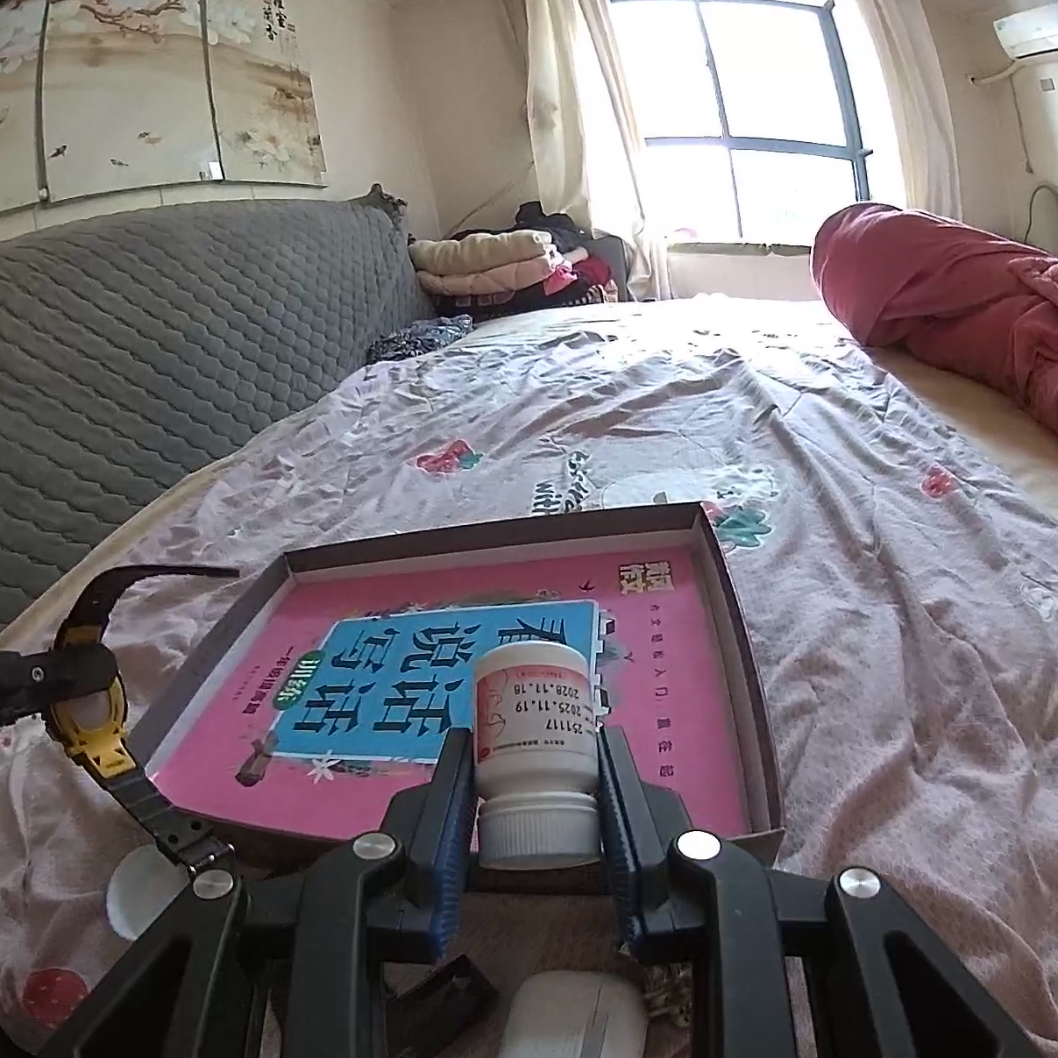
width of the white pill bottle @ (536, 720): 2.4 cm.
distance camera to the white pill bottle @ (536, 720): 10.4 cm.
